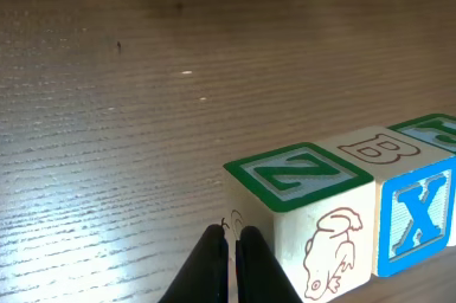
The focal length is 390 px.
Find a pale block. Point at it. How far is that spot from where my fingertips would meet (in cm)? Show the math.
Where the fingertips would meet: pixel (229, 245), depth ≈ 9.5 cm
Pale block: pixel (411, 167), depth ≈ 9.7 cm
Ahead = object depth − fingertip depth = 9.7 − 9.5 = 0.2 cm
Right of the fingertips ≈ 4.6 cm
Down from the fingertips ≈ -1.9 cm
Total distance = √(ahead² + right² + down²) = √(0.2² + 4.6² + (-1.9)²) = 5.0 cm
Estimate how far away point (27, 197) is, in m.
0.184
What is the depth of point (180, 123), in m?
0.213
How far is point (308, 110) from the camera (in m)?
0.251
